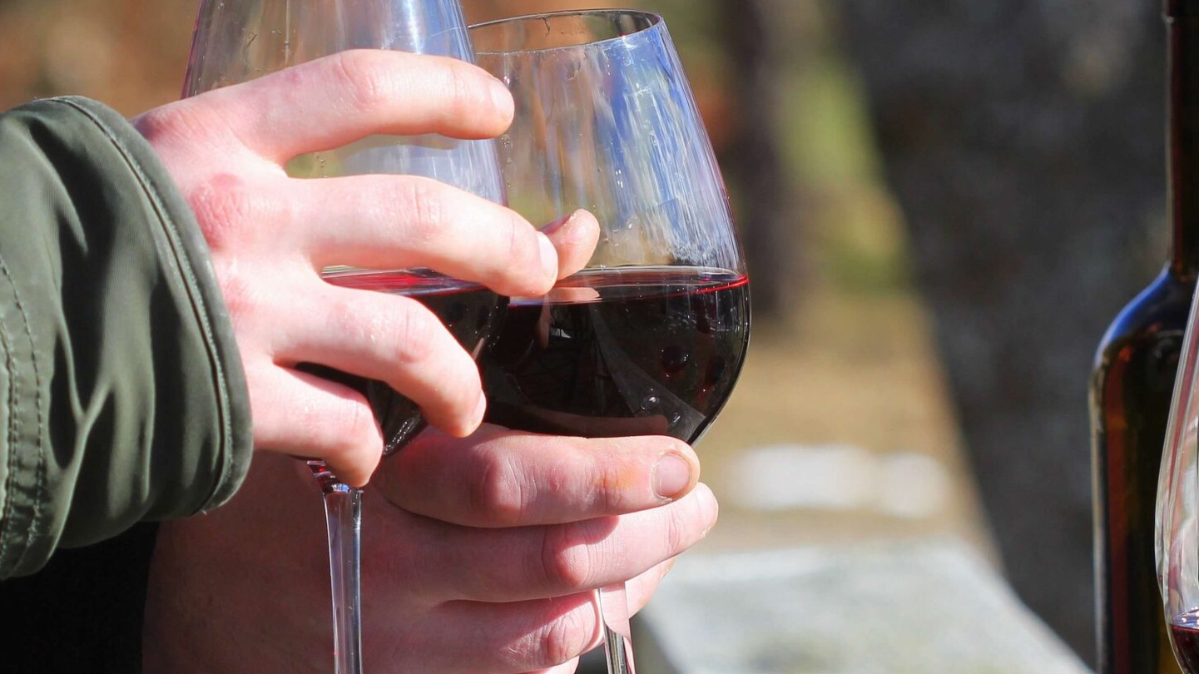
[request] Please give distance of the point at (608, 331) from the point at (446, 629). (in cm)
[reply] 11
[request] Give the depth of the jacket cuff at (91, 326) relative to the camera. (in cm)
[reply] 74
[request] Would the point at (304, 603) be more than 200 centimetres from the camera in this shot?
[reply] No
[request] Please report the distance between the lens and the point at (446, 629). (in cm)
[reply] 92
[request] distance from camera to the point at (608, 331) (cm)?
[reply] 86
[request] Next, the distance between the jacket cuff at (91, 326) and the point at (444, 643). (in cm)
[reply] 21
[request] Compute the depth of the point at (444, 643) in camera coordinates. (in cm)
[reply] 92
